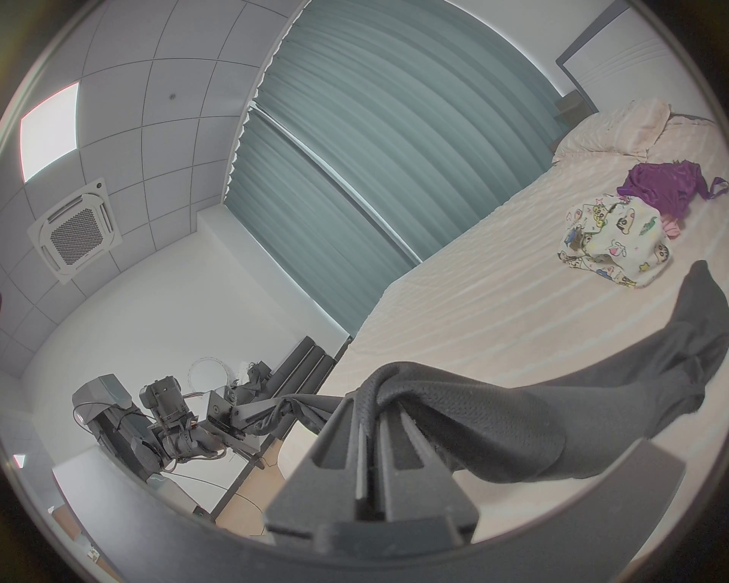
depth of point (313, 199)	1882 mm
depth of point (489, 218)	996 mm
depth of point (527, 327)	335 mm
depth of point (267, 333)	2394 mm
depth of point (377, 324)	1122 mm
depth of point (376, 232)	1800 mm
